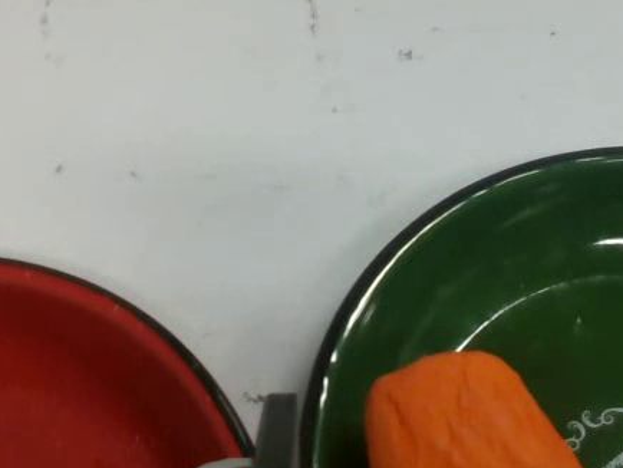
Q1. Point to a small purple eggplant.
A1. No small purple eggplant in view, so I can't say.

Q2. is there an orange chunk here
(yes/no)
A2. yes

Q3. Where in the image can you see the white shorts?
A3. I can't tell, because I don't see any white shorts.

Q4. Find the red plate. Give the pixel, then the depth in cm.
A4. x=56, y=395, 28.9 centimetres

